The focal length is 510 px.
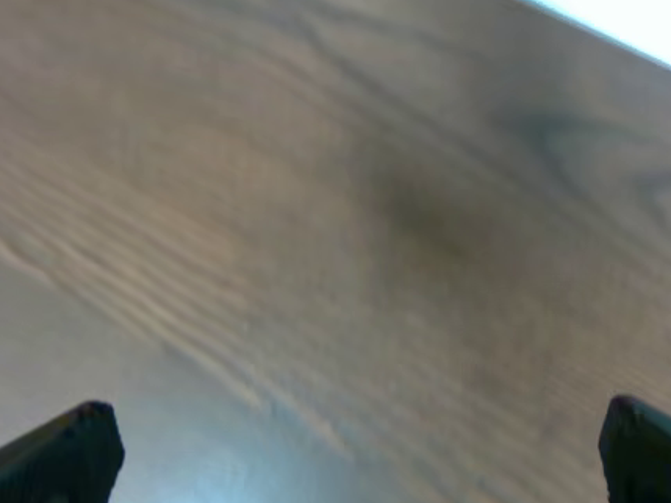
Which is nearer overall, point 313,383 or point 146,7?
point 313,383

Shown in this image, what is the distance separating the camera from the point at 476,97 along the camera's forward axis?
1.187 feet

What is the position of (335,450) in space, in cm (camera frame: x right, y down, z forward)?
(0.0, 11.9, 30.5)

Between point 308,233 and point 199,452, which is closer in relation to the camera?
point 199,452

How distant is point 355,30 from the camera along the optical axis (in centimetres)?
37.5

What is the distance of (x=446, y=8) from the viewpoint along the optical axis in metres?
0.380

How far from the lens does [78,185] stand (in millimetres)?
344

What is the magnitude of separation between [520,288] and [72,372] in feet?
0.941

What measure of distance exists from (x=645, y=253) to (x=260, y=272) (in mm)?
257

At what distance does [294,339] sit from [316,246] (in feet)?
0.204

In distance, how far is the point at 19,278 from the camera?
0.328m

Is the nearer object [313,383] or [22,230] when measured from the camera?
[313,383]

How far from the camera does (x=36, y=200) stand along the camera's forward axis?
13.42 inches

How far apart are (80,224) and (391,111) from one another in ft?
0.736

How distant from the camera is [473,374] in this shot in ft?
1.036

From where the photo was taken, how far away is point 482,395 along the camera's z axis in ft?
1.026

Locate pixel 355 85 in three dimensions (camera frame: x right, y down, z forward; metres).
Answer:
(0.015, -0.120, 0.364)

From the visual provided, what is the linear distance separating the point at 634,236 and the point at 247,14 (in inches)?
12.53

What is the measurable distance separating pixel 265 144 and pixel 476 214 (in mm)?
152

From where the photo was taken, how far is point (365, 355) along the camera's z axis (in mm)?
318

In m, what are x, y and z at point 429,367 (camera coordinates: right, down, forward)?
(0.059, 0.073, 0.316)

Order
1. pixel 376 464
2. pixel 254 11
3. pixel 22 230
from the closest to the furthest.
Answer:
pixel 376 464 → pixel 22 230 → pixel 254 11

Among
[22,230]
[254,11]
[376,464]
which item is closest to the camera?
[376,464]
